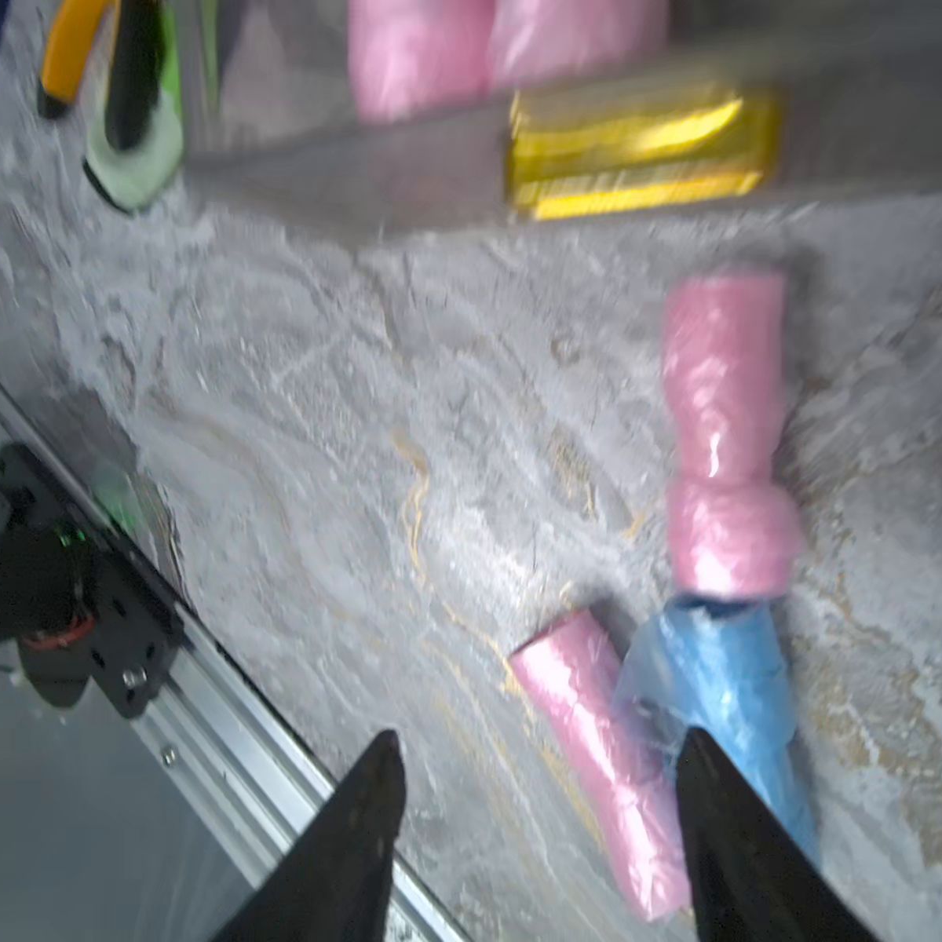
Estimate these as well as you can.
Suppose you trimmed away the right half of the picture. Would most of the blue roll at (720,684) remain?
no

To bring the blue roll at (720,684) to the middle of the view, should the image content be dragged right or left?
left

